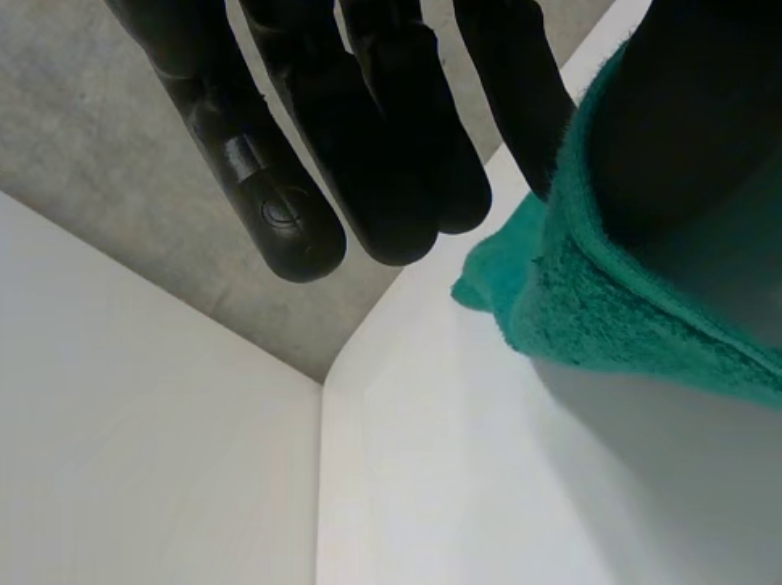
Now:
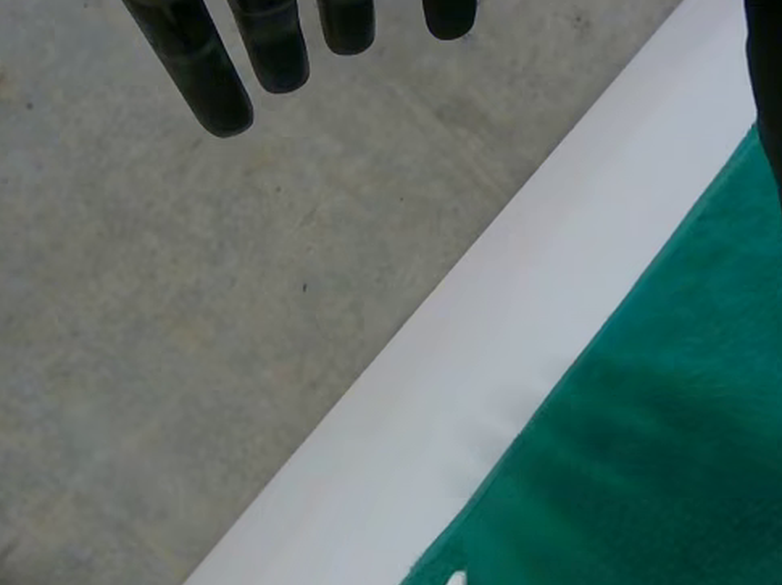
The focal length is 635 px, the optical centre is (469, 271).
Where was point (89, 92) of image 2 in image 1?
out of view
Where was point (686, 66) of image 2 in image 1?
out of view
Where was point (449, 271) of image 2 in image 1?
[581, 41]
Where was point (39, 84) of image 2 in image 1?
out of view
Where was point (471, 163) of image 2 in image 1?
out of view
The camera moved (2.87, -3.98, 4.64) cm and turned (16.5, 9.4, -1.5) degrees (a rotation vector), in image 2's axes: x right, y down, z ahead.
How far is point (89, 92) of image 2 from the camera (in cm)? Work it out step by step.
Match in image 1: out of view, so can't triangulate
Estimated depth ≈ 54.5 cm
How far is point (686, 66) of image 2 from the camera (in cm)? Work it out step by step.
Match in image 1: out of view, so can't triangulate
Estimated depth ≈ 56.4 cm
